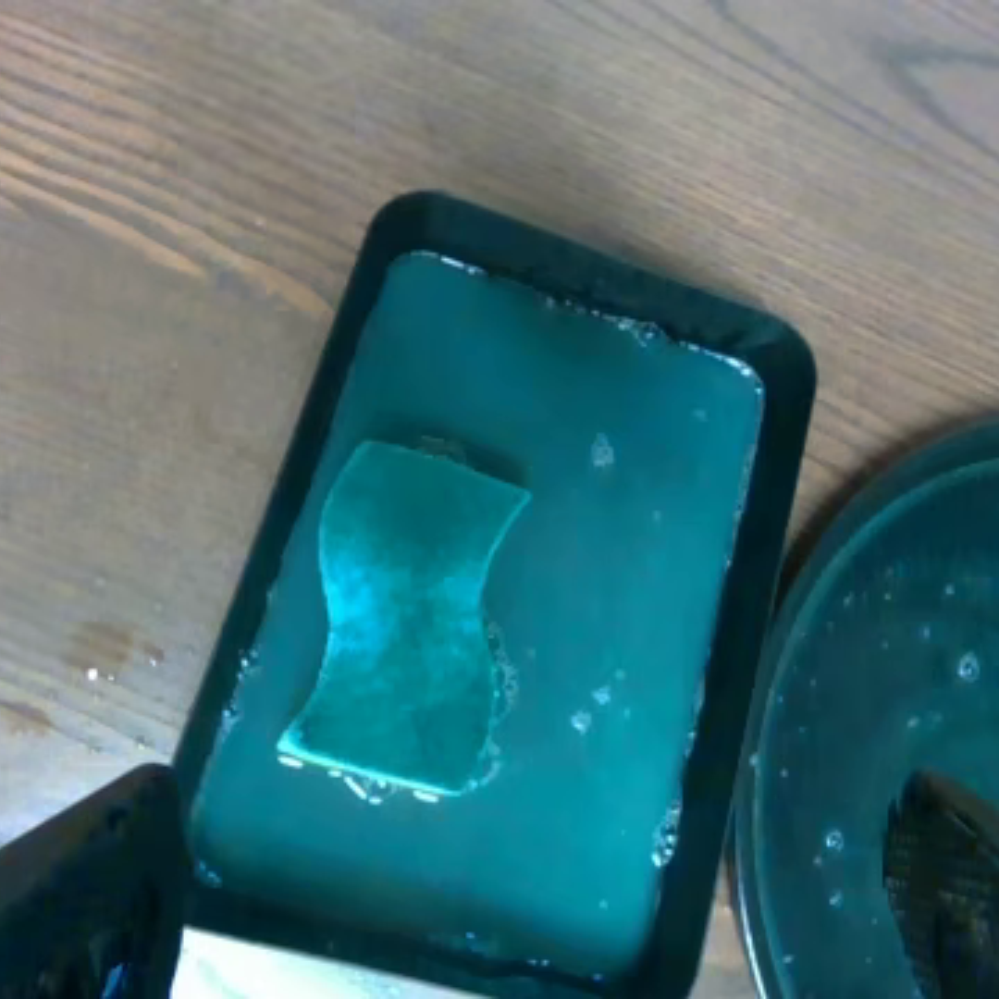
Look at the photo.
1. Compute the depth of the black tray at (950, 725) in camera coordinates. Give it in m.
about 0.381 metres
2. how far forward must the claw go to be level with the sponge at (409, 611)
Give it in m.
about 0.198 metres
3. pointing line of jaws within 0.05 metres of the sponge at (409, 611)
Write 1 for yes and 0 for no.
0
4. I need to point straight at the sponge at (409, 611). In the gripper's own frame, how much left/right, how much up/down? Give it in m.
left by 0.046 metres; down by 0.104 metres
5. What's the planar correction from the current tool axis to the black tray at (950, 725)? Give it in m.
right by 0.174 metres; down by 0.181 metres
